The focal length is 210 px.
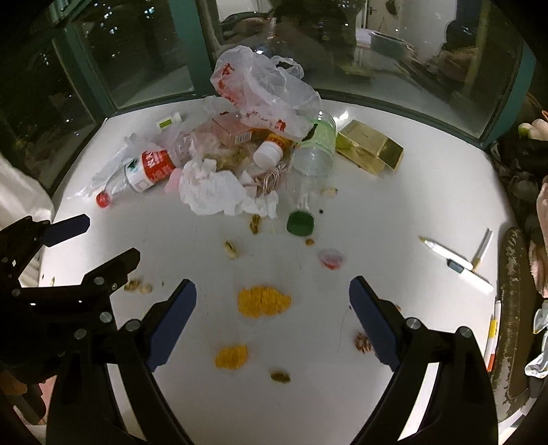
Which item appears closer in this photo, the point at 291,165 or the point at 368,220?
the point at 368,220

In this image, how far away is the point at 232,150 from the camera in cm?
31.7

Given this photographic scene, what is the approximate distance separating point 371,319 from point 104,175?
0.566m

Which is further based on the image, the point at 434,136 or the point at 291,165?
the point at 434,136

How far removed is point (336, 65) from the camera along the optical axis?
0.360 metres

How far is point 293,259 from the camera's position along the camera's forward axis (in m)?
0.262

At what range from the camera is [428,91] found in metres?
0.322

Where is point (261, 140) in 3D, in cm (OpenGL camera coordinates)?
(-1.9, 15.0, -34.3)

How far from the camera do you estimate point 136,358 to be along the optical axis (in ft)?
0.165

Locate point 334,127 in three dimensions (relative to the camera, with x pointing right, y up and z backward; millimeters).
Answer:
(102, 163, -308)

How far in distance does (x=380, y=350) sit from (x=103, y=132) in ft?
2.877

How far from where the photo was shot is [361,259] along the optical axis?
254 millimetres

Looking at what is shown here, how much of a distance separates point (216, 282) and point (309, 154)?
0.213 m

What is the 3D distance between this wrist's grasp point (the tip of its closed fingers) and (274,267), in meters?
0.131

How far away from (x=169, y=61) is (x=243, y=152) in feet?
1.335

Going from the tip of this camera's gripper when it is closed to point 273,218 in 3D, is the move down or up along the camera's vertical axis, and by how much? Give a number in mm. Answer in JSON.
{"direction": "up", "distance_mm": 48}

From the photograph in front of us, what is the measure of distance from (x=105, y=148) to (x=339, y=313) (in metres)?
0.711

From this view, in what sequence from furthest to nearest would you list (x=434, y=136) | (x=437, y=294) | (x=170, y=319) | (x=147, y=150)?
1. (x=434, y=136)
2. (x=147, y=150)
3. (x=437, y=294)
4. (x=170, y=319)

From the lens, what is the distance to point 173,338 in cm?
7.8

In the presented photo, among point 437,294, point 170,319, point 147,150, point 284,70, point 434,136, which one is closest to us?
point 170,319

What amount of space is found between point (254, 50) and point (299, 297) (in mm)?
516

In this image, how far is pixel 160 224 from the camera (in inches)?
11.94

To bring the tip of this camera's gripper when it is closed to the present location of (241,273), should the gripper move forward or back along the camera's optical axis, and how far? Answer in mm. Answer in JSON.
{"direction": "forward", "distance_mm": 129}

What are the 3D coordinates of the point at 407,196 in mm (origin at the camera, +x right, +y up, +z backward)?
(224, 51, -295)

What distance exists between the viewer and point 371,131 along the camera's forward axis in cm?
32.2

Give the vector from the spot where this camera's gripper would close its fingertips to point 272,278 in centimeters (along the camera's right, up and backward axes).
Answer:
(-0.1, -2.7, -12.4)

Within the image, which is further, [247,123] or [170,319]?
[247,123]
